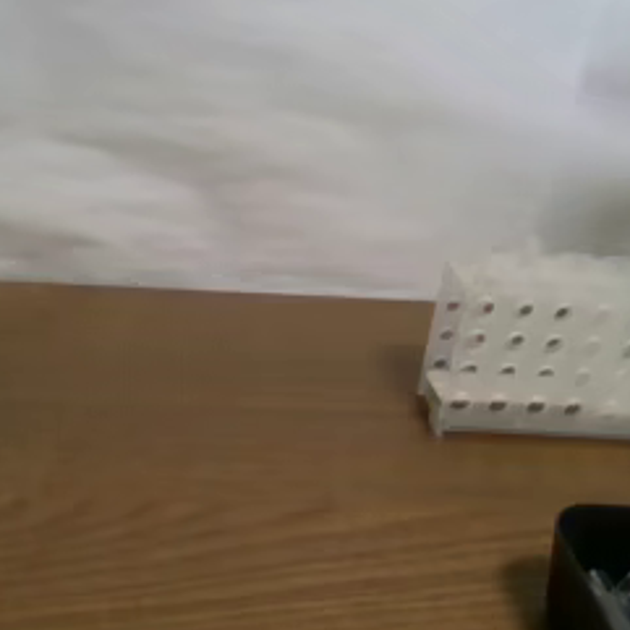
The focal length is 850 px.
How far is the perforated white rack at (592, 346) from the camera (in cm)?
48.7
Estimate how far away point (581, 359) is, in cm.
47.1
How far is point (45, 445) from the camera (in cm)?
44.8
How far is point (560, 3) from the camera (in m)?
0.551
